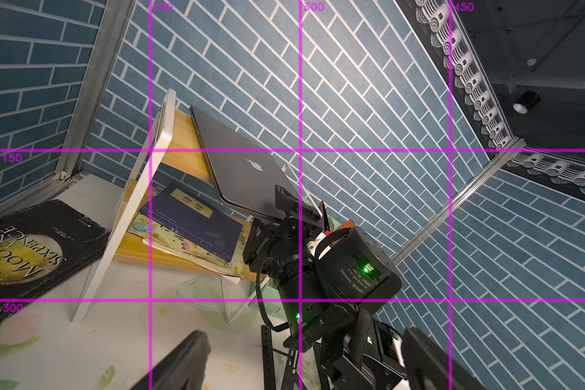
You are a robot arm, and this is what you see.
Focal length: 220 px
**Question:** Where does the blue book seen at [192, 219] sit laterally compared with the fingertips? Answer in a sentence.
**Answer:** The left/right displacement of the blue book seen at [192, 219] relative to the tool tip is 23.1 cm left.

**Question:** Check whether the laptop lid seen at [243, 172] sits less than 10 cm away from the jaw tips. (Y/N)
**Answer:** N

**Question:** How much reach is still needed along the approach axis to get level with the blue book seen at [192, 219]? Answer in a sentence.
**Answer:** The remaining forward travel before the fingers are even with the blue book seen at [192, 219] is 33.1 cm.

